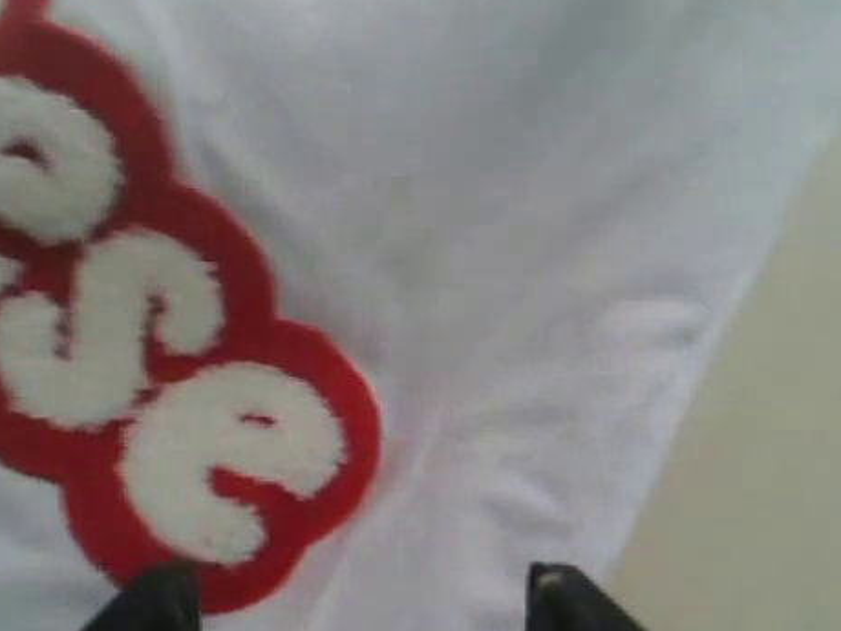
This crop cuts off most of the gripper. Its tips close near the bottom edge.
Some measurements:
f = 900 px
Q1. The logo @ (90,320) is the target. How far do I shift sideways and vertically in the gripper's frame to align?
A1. Left by 5.5 cm and up by 2.2 cm.

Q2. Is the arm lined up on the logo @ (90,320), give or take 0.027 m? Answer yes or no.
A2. No.

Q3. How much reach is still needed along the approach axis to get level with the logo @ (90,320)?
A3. 7.2 cm.

